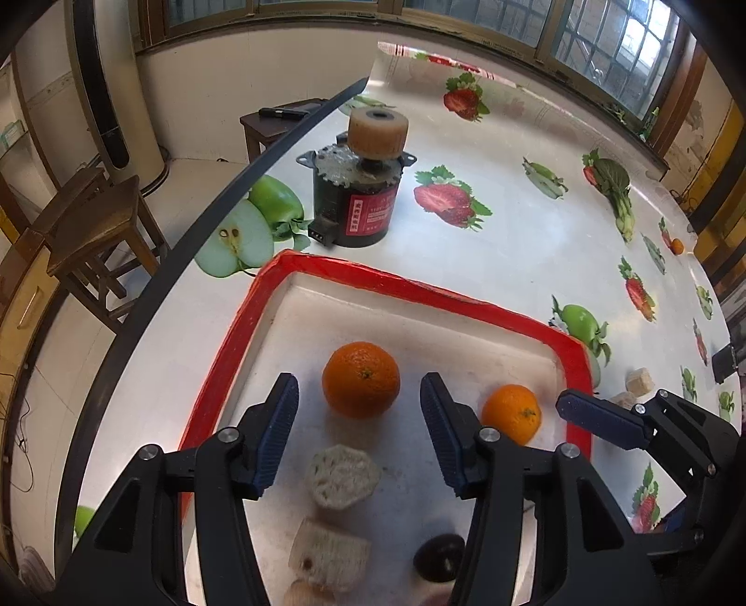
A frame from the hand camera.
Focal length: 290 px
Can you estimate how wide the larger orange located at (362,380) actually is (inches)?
1.4 inches
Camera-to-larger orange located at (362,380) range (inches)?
4.7 inches
